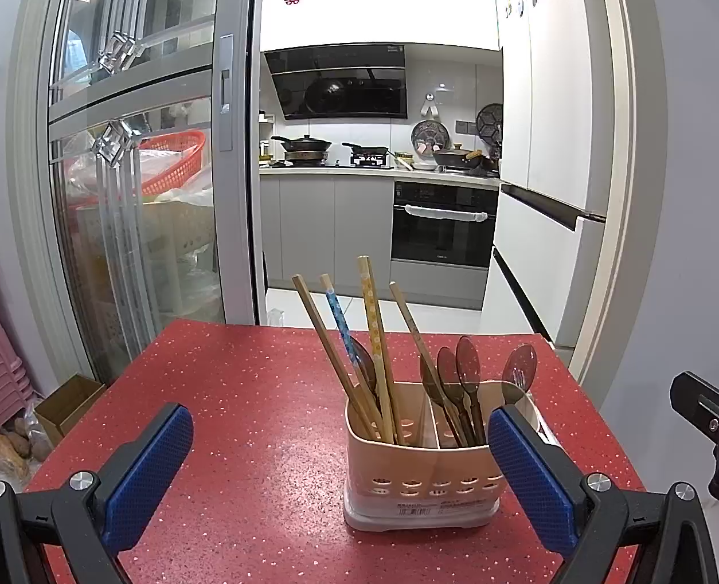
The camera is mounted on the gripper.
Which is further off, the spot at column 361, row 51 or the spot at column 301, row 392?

The spot at column 361, row 51.

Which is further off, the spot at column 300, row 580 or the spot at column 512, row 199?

The spot at column 512, row 199.

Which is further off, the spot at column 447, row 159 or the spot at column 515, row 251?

The spot at column 447, row 159.

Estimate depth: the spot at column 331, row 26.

66.0 inches.

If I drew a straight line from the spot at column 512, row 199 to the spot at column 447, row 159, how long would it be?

31.4 inches.

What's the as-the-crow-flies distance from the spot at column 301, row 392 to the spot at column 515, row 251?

33.7 inches.

